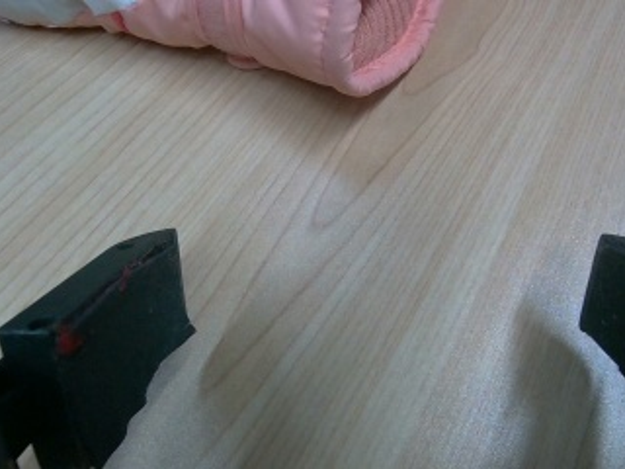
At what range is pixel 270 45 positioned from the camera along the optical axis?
0.426ft

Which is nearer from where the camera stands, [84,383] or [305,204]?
[84,383]

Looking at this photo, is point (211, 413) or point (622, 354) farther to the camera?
point (211, 413)

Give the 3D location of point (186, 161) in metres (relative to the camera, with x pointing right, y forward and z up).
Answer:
(-0.040, 0.139, 0.023)

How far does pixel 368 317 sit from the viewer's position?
0.106 meters

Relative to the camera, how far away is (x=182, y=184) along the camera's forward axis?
0.440 feet

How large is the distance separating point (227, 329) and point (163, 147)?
6.9cm

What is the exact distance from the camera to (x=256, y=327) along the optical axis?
0.354 ft

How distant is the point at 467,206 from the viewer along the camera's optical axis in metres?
0.118

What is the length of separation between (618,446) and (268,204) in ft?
0.339

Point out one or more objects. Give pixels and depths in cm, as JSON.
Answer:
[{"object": "pink cuff", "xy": [321, 40], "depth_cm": 11.7}]

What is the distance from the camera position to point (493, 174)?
0.400 feet

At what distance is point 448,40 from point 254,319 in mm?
122

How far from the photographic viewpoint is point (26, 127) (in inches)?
6.15

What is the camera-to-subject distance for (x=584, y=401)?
89 millimetres

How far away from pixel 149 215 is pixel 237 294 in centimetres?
3.9

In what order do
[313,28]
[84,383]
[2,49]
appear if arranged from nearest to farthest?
[84,383]
[313,28]
[2,49]

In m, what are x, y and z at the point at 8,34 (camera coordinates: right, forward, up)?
(-0.127, 0.188, 0.084)
